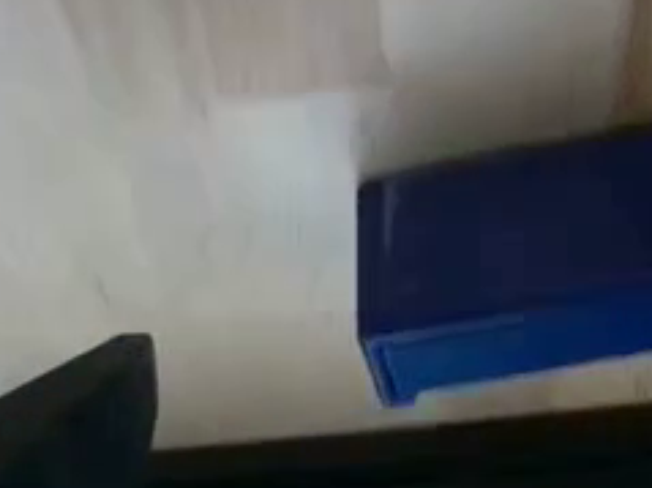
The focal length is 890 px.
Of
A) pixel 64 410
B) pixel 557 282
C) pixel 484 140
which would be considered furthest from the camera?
pixel 484 140

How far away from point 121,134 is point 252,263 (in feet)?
0.11

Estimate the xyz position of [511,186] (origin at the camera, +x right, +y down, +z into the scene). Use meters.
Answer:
(0.028, -0.009, 0.134)

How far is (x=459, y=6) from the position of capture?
12.8cm

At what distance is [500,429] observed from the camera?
0.18 metres

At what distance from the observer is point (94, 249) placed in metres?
0.16

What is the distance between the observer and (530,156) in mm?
139

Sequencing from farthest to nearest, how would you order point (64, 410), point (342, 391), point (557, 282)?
point (342, 391) > point (557, 282) > point (64, 410)

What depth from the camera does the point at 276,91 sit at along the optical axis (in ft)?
0.45

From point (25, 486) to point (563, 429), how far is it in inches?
5.09

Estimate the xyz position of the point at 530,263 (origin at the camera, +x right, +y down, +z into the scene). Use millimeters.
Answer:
(29, 3, 122)

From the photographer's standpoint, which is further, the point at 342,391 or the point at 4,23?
the point at 342,391

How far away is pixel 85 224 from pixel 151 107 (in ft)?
0.09

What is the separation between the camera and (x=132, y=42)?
5.26 inches

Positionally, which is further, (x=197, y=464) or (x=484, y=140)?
(x=197, y=464)

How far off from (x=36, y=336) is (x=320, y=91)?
0.255ft

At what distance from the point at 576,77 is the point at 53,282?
0.326ft

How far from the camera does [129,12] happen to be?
0.13 metres

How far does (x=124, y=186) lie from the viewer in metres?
0.15

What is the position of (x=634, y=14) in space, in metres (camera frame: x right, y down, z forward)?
(0.045, -0.034, 0.127)

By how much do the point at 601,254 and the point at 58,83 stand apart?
0.279 ft

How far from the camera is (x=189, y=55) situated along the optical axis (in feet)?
0.44

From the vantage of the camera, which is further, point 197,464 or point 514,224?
point 197,464
